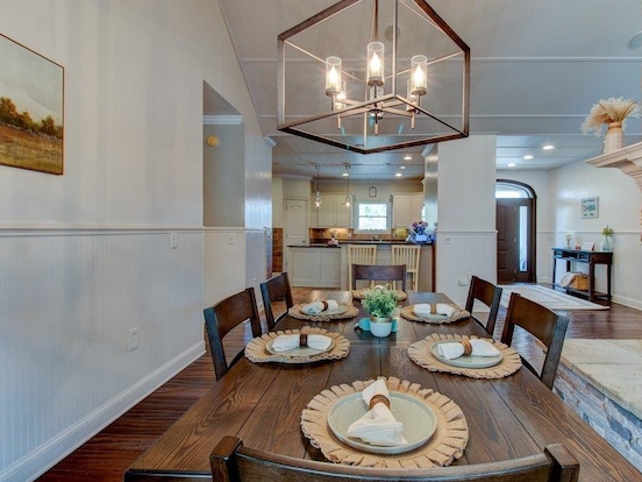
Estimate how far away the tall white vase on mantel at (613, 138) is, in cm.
186.1
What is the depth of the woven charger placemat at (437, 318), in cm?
164.1
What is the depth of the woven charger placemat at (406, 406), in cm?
70.4
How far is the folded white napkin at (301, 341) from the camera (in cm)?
119.7
